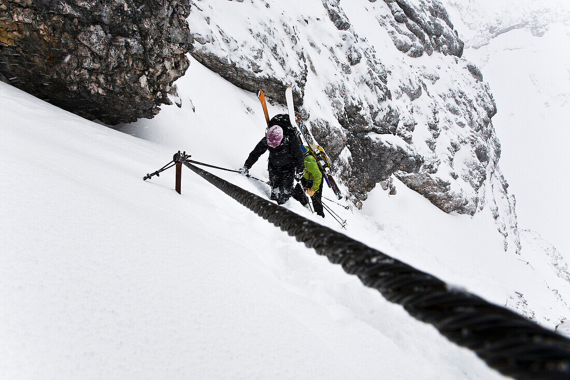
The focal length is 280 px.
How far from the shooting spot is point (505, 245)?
26750 millimetres

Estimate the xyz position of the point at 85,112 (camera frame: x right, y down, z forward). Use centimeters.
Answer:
(-426, -166, 595)

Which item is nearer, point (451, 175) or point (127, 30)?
point (127, 30)

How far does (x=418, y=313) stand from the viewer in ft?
1.80

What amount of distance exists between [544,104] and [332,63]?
308 ft

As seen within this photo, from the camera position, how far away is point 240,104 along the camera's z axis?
10.6 m

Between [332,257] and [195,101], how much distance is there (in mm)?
8866

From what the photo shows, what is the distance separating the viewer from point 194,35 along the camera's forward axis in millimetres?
10188

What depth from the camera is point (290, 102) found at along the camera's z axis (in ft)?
26.4

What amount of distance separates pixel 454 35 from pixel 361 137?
28.7m

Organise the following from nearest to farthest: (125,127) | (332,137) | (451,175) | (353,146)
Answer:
1. (125,127)
2. (332,137)
3. (353,146)
4. (451,175)

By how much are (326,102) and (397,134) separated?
22.4ft

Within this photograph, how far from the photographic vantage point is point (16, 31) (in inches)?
177

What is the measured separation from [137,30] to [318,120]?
351 inches

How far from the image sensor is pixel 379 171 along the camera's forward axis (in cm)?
1733

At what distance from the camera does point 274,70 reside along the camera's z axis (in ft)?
39.5

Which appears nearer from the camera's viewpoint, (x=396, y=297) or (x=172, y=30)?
(x=396, y=297)

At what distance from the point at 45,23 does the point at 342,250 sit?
6.23 meters

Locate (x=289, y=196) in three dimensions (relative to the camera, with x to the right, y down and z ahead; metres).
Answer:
(0.10, 0.15, 6.18)

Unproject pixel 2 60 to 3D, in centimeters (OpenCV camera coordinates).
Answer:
(-478, -219, 472)

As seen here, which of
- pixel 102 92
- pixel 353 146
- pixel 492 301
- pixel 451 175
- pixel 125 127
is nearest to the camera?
pixel 492 301

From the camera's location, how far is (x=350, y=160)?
1606cm

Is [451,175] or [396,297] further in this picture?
[451,175]
